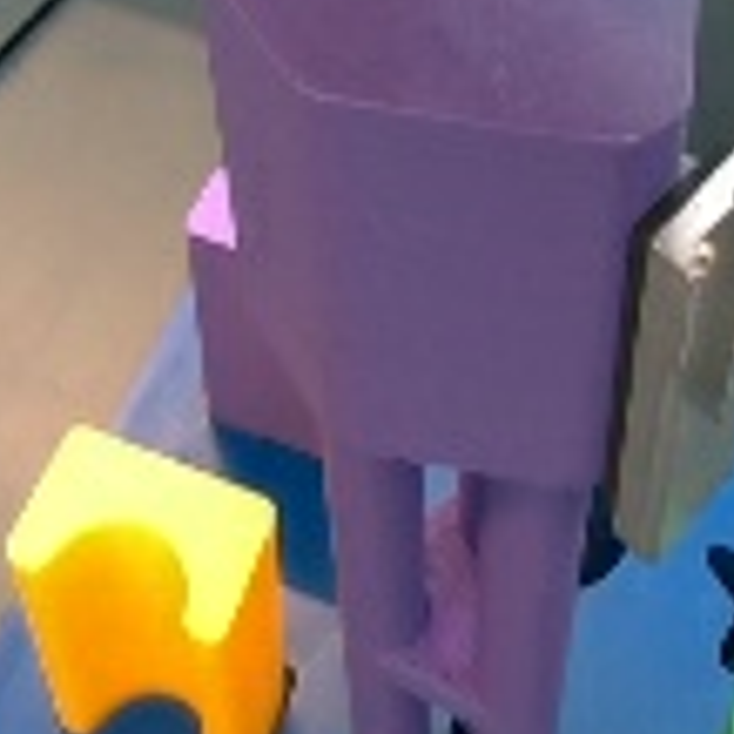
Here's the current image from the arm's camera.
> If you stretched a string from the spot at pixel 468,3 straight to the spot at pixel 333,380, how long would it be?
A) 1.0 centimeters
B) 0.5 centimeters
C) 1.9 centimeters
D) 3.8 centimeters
D
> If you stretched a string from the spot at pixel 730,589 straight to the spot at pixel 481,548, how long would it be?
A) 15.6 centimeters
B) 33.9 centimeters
A
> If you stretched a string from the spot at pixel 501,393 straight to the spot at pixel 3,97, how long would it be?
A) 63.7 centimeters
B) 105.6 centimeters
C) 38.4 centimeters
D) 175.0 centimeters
C
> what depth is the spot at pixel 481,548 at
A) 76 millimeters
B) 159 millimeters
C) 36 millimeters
B
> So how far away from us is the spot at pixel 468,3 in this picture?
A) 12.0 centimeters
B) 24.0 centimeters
A
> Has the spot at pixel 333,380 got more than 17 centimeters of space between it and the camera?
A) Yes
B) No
B
